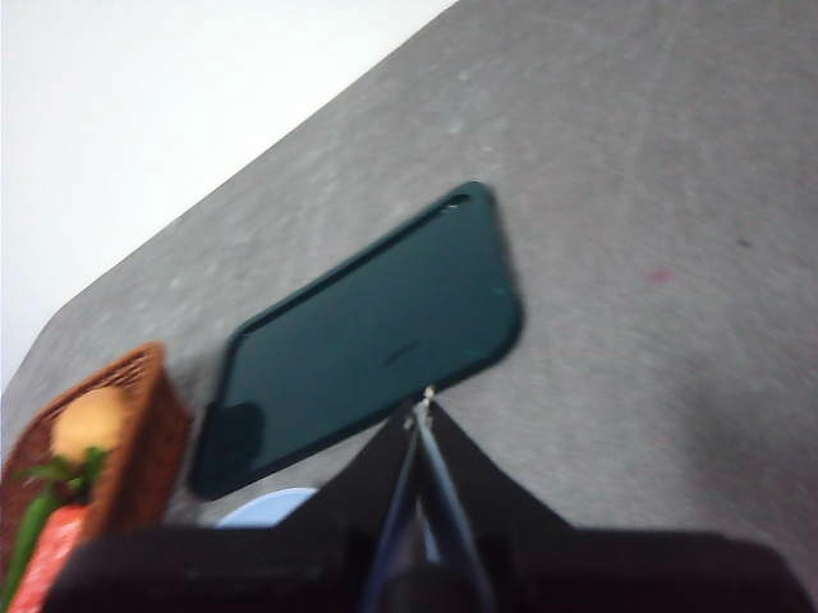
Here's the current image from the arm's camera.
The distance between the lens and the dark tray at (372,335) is 37.6 cm.
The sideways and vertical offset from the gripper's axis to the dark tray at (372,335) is 3.1 cm left and 8.3 cm down.
